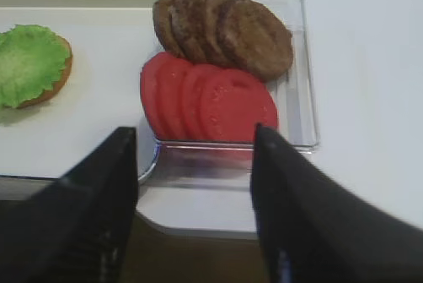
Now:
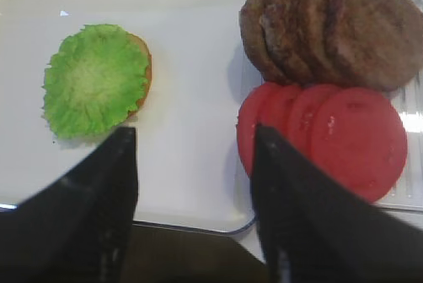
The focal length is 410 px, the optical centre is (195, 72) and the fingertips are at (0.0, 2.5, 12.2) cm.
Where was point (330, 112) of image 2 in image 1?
[217, 83]
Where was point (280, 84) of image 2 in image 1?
[178, 58]
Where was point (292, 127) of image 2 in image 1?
[186, 90]
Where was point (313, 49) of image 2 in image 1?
[207, 37]
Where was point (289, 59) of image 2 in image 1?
[188, 40]
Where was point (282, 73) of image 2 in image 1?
[182, 52]
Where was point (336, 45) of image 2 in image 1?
[225, 33]
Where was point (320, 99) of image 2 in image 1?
[210, 74]
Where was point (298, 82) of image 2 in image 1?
[194, 64]
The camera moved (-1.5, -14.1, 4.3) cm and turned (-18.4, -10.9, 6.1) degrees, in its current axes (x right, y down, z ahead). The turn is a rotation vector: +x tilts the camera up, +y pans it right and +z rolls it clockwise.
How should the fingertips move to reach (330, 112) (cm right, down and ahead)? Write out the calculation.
Match in image 1: (217, 83)
Lens distortion: small
Without the rotation = (217, 83) rotated by (18.4, 10.9, -6.1) degrees = (294, -61)
Parallax in y = -61 − 112 = -173 px
Pixels from centre = -61 − 72 = -133 px
Depth = (focal length × move down − pixels from centre × move ahead) / parallax = (410 × (-14.1) − (-133) × 4.3) / (-173) = (-5781 − (-571.9)) / (-173) = -5209.1 / (-173) = 30.1 cm
Right of the camera = (x − centre x) × depth / focal length = (330 − 195) × 30.1 / 410 = 9.9 cm
Down from the camera = (y − centre y) × depth / focal length = (112 − 72) × 30.1 / 410 = 2.9 cm
Offset = (right, down, depth) − fingertips = (9.9, 2.9, 30.1) − (0.0, 2.5, 12.2) = (9.9, 0.4, 17.9) cm
If I closed now, would that point be between the fingertips? no
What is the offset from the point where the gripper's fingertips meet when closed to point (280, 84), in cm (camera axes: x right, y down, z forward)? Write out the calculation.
Match in image 1: (178, 58)
Lens distortion: small
Without the rotation = (178, 58) rotated by (18.4, 10.9, -6.1) degrees = (250, -83)
Parallax in y = -83 − 84 = -167 px
Pixels from centre = -83 − 72 = -155 px
Depth = (focal length × move down − pixels from centre × move ahead) / parallax = (410 × (-14.1) − (-155) × 4.3) / (-167) = (-5781 − (-666.5)) / (-167) = -5114.5 / (-167) = 30.6 cm
Right of the camera = (x − centre x) × depth / focal length = (280 − 195) × 30.6 / 410 = 6.3 cm
Down from the camera = (y − centre y) × depth / focal length = (84 − 72) × 30.6 / 410 = 0.9 cm
Offset = (right, down, depth) − fingertips = (6.3, 0.9, 30.6) − (0.0, 2.5, 12.2) = (6.3, -1.6, 18.4) cm
If I closed now, would that point be between the fingertips? no
